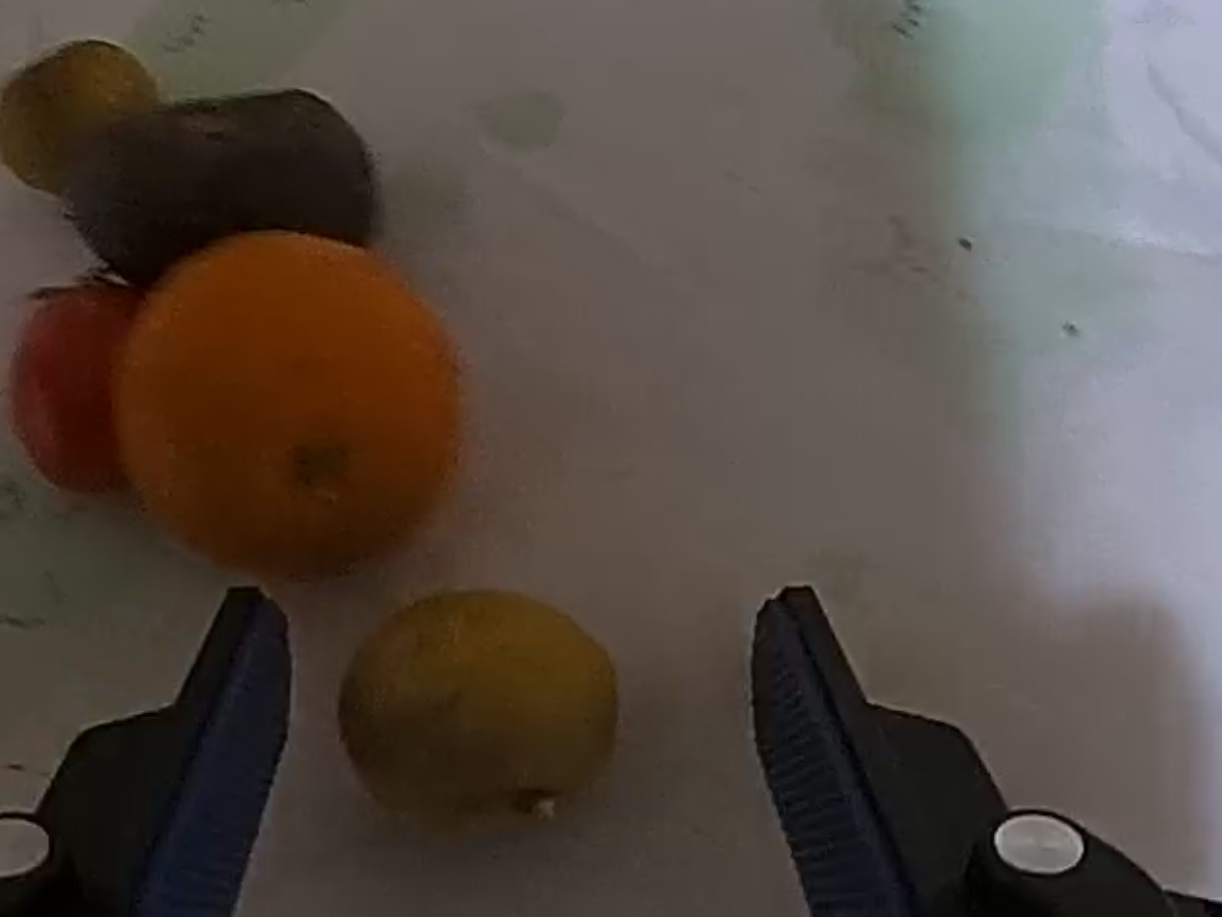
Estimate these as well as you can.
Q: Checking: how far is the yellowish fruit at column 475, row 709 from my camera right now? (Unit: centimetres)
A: It's roughly 10.9 centimetres from the lens.
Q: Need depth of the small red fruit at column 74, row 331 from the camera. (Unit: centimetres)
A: That's 14.4 centimetres.
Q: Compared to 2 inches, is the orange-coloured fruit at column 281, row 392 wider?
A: no
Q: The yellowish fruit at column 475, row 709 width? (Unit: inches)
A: It's about 1.1 inches across.
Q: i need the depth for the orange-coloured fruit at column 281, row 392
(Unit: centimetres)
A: Maybe 12.2 centimetres.
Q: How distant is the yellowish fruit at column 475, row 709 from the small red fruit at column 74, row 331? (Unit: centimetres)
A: 7.2 centimetres
